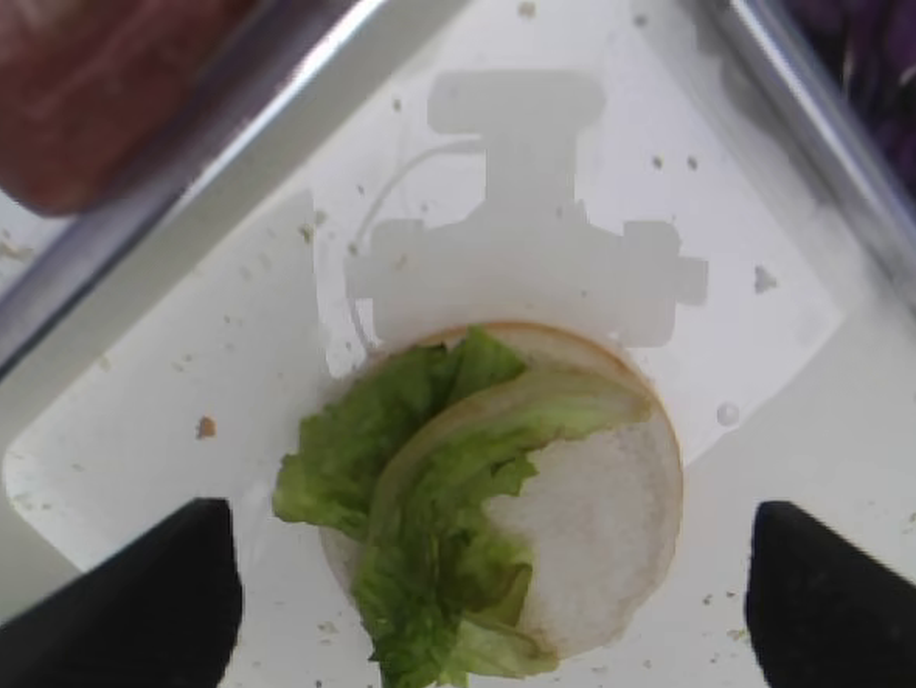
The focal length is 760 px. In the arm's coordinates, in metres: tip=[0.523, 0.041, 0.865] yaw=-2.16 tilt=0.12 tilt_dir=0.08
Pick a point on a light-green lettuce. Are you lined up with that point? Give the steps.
Light-green lettuce: pixel (437, 514)
Going straight down, the gripper lands at: (509, 436)
Gap right in the picture ≈ -0.016 m
Gap up in the picture ≈ -0.021 m
Picture right, in the arm's axes = (cos(yaw), sin(yaw)) = (cos(-2.16), sin(-2.16)) = (-0.556, -0.831)
Picture up, in the arm's axes = (-sin(yaw), cos(yaw)) = (0.831, -0.556)
Move = gap right × picture right + gap up × picture up = -0.016 × (-0.556, -0.831) + (-0.021) × (0.831, -0.556) = (-0.009, 0.025) m
Target = tip + move = (0.523, 0.041) + (-0.009, 0.025) = (0.514, 0.066) m
Length of the move = √((-0.009)² + 0.025²) = 0.027 m
Lined up (within 0.02 m)? 0.027 ≥ 0.02, so no
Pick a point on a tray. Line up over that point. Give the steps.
Tray: pixel (801, 451)
Going straight down, the gripper lands at: (509, 436)
Gap right in the picture ≈ 0.076 m
Gap up in the picture ≈ -0.017 m
Picture right, in the arm's axes = (cos(yaw), sin(yaw)) = (cos(-2.16), sin(-2.16)) = (-0.556, -0.831)
Picture up, in the arm's axes = (-sin(yaw), cos(yaw)) = (0.831, -0.556)
Move = gap right × picture right + gap up × picture up = 0.076 × (-0.556, -0.831) + (-0.017) × (0.831, -0.556) = (-0.056, -0.054) m
Target = tip + move = (0.523, 0.041) + (-0.056, -0.054) = (0.467, -0.013) m
Length of the move = √((-0.056)² + (-0.054)²) = 0.078 m
Already lined up (within 0.02 m)? 0.078 ≥ 0.02, so no
